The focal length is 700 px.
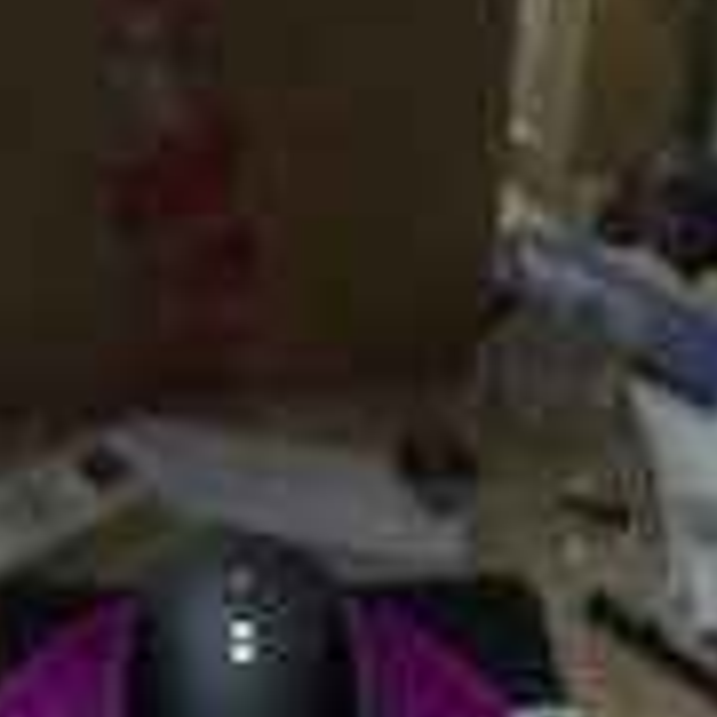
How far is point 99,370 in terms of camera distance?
413 millimetres

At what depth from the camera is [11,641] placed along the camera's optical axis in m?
0.265

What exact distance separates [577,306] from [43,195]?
39.6cm

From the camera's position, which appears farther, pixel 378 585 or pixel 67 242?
pixel 67 242

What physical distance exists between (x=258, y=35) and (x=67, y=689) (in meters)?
0.330

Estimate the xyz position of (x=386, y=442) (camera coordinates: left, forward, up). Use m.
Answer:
(-0.019, 0.441, -0.053)

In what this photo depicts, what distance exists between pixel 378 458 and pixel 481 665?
0.164 meters

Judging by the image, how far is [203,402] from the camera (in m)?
0.450

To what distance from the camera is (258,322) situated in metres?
0.430

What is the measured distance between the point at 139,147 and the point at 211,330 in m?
0.124

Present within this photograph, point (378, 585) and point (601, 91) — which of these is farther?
point (601, 91)

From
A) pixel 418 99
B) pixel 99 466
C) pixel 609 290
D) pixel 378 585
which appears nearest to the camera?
pixel 378 585

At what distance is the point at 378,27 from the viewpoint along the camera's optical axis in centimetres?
35.8

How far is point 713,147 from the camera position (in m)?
1.926

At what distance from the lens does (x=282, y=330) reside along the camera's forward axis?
0.440 metres

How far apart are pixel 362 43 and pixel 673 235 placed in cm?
148.8

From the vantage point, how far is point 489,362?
472 mm

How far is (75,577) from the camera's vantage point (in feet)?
1.030

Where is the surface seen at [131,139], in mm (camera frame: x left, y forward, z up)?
(118, 345, 118)

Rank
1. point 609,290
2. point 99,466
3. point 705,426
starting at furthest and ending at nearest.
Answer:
point 609,290 → point 705,426 → point 99,466

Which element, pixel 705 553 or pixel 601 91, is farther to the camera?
pixel 601 91

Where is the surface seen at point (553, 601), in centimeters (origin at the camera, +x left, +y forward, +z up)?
(-10.4, 33.4, -12.3)

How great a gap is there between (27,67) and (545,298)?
16.20 inches
